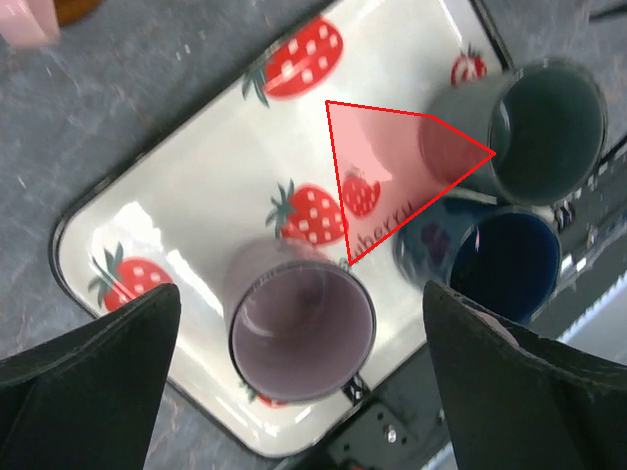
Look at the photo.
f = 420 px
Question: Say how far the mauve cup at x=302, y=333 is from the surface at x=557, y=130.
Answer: approx. 23.5cm

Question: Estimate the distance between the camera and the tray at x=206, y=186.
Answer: approx. 29.5cm

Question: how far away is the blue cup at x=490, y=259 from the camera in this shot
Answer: approx. 34.2cm

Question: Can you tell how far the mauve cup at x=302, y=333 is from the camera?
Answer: approx. 32.4cm

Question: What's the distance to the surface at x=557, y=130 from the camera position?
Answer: approx. 30.0cm

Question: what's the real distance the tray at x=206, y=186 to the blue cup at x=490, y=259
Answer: approx. 22.9cm

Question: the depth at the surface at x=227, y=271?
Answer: approx. 31.3cm

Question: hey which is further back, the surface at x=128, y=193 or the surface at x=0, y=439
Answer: the surface at x=128, y=193

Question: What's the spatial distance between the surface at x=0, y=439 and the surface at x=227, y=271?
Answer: approx. 25.4cm

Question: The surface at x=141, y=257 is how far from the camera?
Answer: approx. 29.2cm

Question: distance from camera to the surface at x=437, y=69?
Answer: approx. 32.4cm

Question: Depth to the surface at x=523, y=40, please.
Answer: approx. 34.3cm

